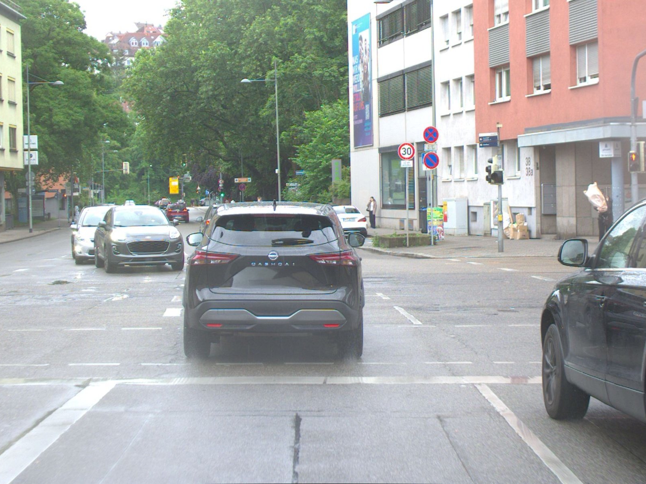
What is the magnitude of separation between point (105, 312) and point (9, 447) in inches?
458

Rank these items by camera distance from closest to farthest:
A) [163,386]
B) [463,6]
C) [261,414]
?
[261,414]
[163,386]
[463,6]

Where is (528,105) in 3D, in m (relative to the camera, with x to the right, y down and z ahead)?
(7.24, -4.75, 48.64)

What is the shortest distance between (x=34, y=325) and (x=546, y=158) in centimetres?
3224

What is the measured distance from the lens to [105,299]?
23370 millimetres

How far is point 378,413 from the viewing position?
35.2 ft

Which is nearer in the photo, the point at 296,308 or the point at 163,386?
the point at 163,386

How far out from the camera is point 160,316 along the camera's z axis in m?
19.5

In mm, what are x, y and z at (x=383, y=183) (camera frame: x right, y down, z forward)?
(3137, -3013, 71326)

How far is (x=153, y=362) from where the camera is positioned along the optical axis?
14.0 meters

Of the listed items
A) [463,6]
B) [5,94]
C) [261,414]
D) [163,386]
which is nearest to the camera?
[261,414]

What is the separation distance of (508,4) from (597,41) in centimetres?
882

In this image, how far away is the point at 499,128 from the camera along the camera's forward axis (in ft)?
170

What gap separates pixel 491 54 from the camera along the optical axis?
2064 inches

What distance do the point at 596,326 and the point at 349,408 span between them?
8.56 ft

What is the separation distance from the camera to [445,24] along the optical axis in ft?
194

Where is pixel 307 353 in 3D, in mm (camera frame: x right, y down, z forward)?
(-149, 1048, 13047)

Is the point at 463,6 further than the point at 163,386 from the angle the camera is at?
Yes

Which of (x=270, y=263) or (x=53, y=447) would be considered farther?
(x=270, y=263)

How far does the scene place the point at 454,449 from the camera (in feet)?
30.1

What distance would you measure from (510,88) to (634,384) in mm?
44223

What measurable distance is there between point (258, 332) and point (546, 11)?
36173 mm

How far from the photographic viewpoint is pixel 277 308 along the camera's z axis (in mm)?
12968
